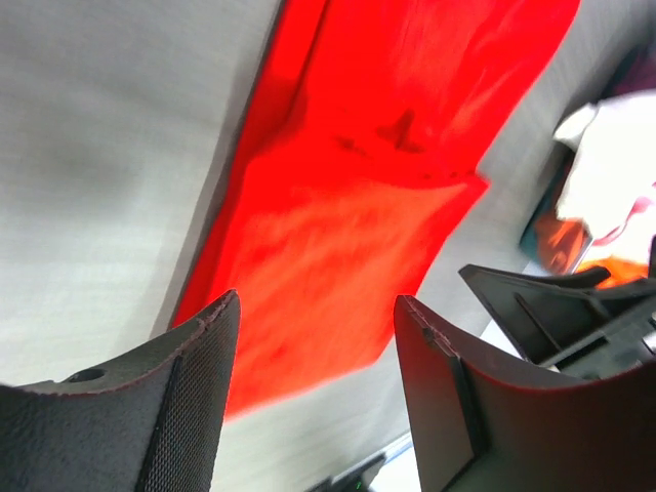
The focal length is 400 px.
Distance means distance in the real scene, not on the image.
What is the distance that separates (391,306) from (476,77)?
0.605 ft

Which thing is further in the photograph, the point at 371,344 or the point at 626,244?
the point at 626,244

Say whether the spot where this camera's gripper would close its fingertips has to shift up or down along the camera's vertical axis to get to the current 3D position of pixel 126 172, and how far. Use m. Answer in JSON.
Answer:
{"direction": "up", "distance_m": 0.047}

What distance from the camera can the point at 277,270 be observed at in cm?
21.8

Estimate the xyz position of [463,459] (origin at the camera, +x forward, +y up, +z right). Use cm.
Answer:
(7.7, -4.1, 2.6)

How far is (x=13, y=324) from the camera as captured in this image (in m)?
0.15

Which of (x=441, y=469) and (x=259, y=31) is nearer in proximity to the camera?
(x=441, y=469)

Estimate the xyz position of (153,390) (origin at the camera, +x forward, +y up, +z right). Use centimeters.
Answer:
(7.0, -2.5, -3.1)

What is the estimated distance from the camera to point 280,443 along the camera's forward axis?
376mm

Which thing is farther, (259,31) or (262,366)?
(262,366)

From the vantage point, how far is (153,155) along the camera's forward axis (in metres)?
0.15

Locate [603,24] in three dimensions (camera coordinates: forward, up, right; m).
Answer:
(0.390, 0.220, 0.269)

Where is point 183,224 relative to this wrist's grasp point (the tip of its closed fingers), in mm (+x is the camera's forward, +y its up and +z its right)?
(31, 29, -62)

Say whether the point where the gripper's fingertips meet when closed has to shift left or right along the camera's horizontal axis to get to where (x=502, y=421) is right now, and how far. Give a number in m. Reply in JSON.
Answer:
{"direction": "right", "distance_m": 0.030}

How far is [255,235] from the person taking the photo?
0.640ft

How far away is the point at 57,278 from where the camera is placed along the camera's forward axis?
0.504 ft

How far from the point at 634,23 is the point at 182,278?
0.56 m

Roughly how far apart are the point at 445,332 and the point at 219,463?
0.946ft

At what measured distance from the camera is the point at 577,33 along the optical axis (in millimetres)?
359

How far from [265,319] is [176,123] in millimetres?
120

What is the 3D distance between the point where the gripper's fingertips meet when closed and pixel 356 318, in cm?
16.3

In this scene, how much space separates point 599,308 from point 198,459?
285mm

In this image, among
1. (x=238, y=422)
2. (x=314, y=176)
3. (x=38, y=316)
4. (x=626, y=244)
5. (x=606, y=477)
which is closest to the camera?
(x=606, y=477)

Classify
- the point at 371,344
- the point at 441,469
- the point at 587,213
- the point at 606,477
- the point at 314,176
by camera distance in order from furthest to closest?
the point at 587,213 > the point at 371,344 > the point at 314,176 > the point at 441,469 > the point at 606,477

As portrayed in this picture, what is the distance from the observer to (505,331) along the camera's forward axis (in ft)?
0.99

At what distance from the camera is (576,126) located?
1.465ft

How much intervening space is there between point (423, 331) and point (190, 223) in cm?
12.2
